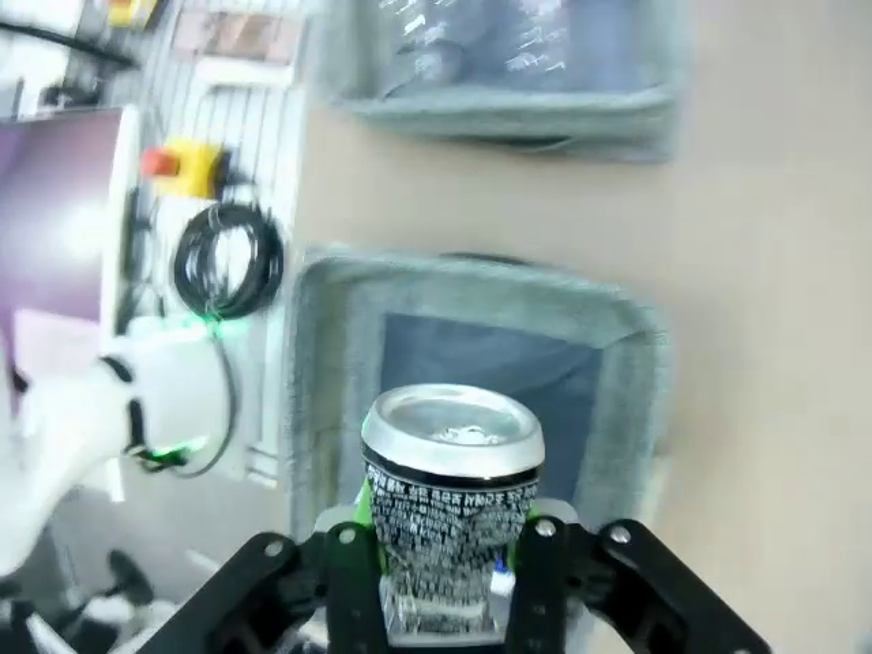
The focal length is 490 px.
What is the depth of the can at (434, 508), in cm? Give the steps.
True size ≈ 3.8 cm
Edge pixels: (371, 508), (529, 508)
Size in the image = 529 - 371 = 158 px
Distance from the camera = focal length · true size / size in the image = 490 · 3.8 / 158 = 11.8 cm
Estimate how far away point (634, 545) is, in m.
0.096
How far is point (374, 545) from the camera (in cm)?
10.6
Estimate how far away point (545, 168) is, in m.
0.318
